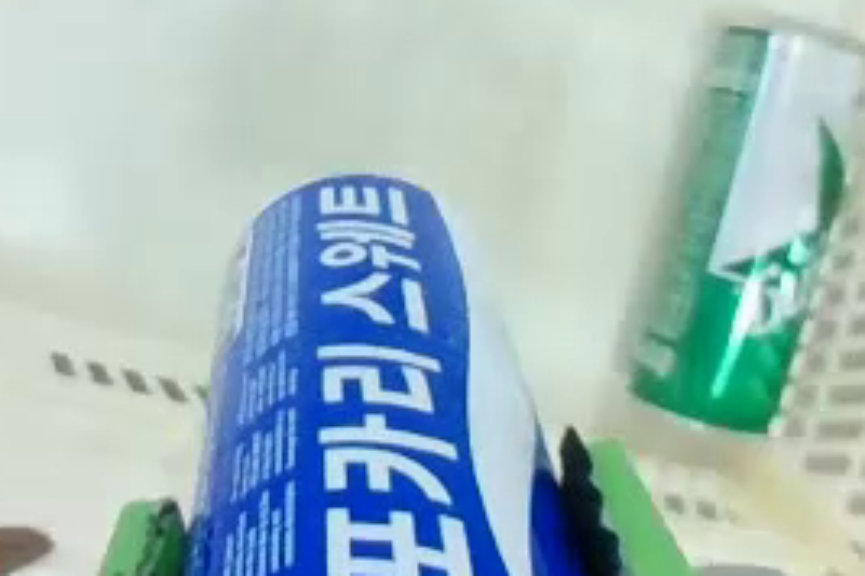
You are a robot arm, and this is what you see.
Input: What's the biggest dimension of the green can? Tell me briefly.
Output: I make the green can about 13.1cm.
